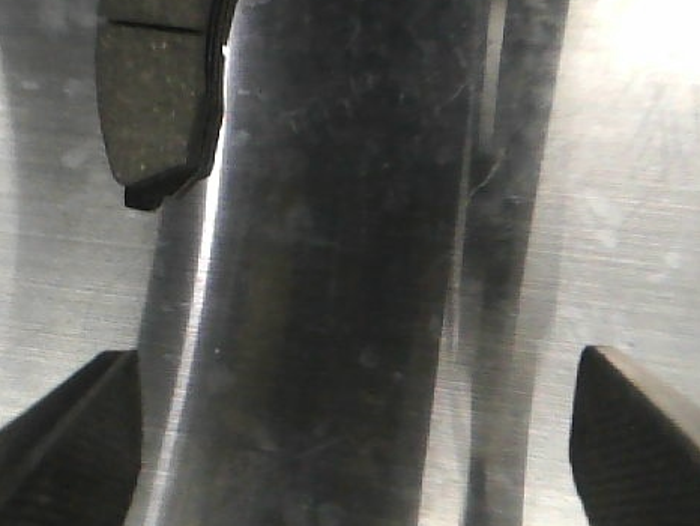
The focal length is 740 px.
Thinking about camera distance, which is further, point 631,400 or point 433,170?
point 433,170

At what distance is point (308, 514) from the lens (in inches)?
10.00

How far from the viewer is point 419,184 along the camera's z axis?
0.23 metres

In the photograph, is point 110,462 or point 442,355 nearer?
point 110,462

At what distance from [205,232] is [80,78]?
6.5 cm

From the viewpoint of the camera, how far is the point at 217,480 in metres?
0.26

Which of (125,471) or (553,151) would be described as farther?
(553,151)

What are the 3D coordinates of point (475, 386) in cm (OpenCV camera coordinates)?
(4.0, 3.9, 23.9)

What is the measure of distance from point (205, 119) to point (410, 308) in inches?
3.43

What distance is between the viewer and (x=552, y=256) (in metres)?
0.23

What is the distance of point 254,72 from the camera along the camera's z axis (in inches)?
9.23

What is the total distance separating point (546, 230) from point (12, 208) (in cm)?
17.5

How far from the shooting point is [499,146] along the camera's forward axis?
0.23 meters

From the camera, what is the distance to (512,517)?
0.797 ft

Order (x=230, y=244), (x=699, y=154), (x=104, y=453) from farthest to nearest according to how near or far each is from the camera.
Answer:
(x=230, y=244) > (x=699, y=154) > (x=104, y=453)

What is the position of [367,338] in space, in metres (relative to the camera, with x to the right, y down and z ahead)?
(0.006, 0.024, 0.242)

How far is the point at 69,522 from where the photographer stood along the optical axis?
8.7 centimetres

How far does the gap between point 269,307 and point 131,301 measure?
47 millimetres

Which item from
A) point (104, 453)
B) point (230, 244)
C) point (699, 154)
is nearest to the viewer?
point (104, 453)

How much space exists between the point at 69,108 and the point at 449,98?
4.88 inches

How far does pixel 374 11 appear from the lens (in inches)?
8.93

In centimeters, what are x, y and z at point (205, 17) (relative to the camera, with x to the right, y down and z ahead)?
(-4.4, -7.4, 22.3)

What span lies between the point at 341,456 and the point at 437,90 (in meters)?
0.12
